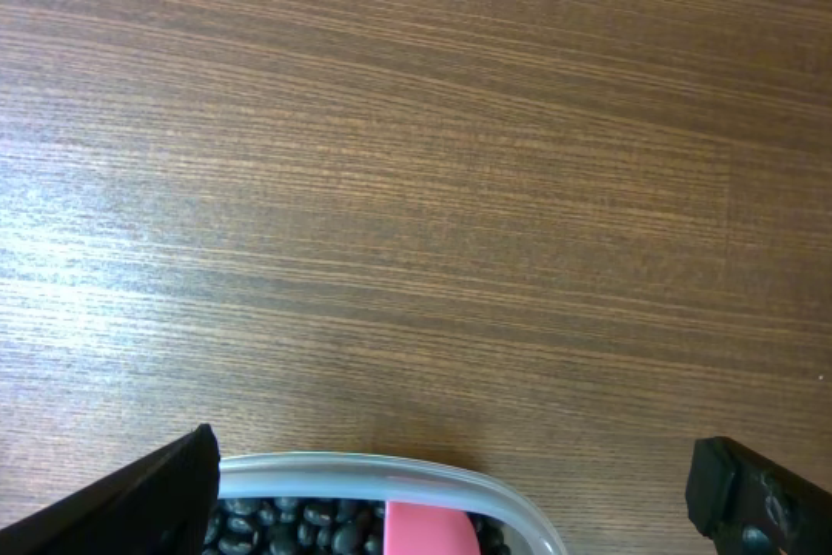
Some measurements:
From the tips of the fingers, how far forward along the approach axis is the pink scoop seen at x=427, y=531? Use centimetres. 4.8
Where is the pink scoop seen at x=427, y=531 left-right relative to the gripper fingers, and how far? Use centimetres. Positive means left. +1.2
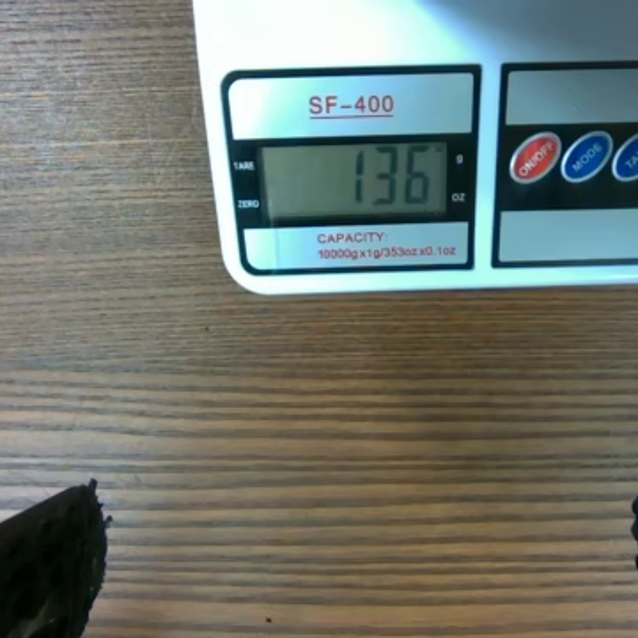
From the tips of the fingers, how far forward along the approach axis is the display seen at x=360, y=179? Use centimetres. 9.0
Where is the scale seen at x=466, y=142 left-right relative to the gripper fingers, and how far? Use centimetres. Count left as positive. -2.3
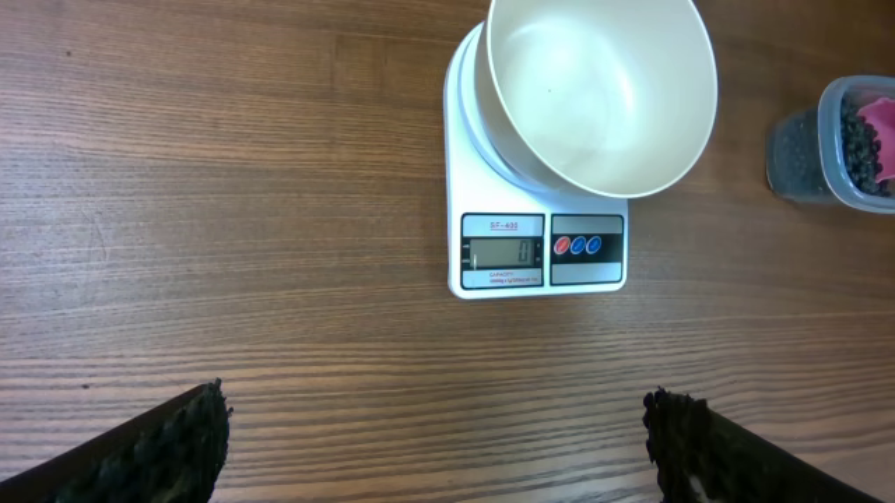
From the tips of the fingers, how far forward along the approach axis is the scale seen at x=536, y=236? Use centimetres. 24.2
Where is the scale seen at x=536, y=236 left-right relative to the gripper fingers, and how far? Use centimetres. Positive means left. -6.6
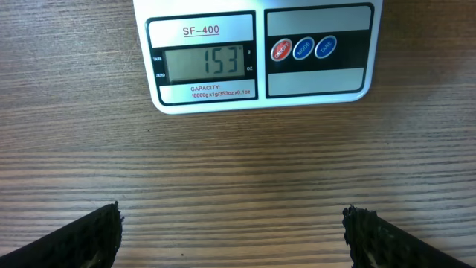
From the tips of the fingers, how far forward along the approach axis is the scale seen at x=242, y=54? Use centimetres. 9.2
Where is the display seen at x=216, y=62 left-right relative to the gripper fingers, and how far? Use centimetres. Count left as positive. +1.4
